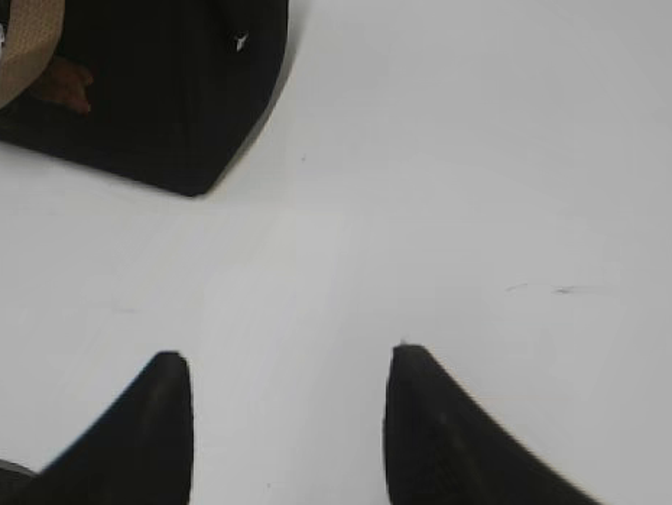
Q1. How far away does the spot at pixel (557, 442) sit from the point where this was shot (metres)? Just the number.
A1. 0.356

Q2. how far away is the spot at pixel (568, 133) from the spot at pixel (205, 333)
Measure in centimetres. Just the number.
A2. 27.1

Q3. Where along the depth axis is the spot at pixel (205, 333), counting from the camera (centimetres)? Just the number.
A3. 37.6

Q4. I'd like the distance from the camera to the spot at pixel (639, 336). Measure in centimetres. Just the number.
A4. 39.2

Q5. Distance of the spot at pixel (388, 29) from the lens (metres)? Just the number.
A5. 0.523

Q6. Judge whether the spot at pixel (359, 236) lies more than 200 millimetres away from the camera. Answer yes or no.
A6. Yes.

